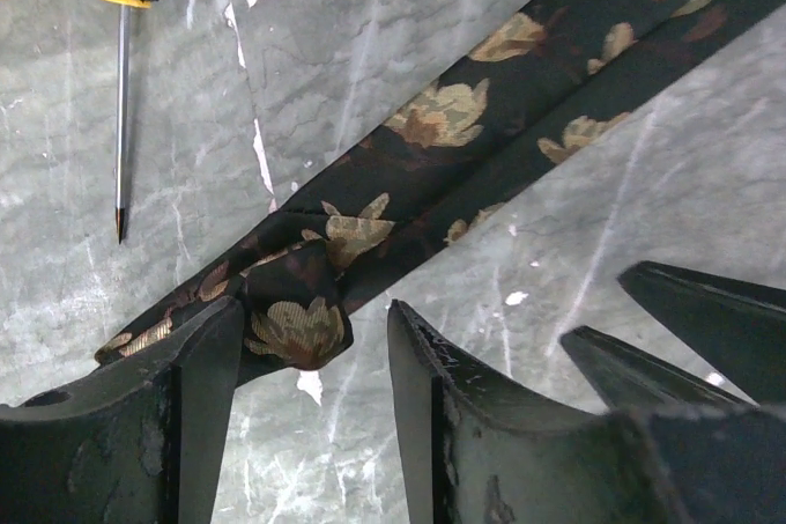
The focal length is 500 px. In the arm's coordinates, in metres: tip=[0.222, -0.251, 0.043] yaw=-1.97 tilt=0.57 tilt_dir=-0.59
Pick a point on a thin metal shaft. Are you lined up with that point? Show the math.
Thin metal shaft: pixel (125, 9)
Going straight down, the gripper lands at: (313, 307)
Gap right in the image ≈ -0.053 m
Gap up in the image ≈ 0.084 m
Image right, in the arm's axes = (cos(yaw), sin(yaw)) = (cos(-1.97), sin(-1.97)) = (-0.389, -0.921)
Image up, in the arm's axes = (-sin(yaw), cos(yaw)) = (0.921, -0.389)
Move = gap right · image right + gap up · image up = -0.053 · (-0.389, -0.921) + 0.084 · (0.921, -0.389) = (0.098, 0.016) m
Target = tip + move = (0.222, -0.251) + (0.098, 0.016) = (0.320, -0.235) m
Length of the move = √(0.098² + 0.016²) = 0.099 m
Lined up (within 0.02 m)? 0.099 ≥ 0.02, so no
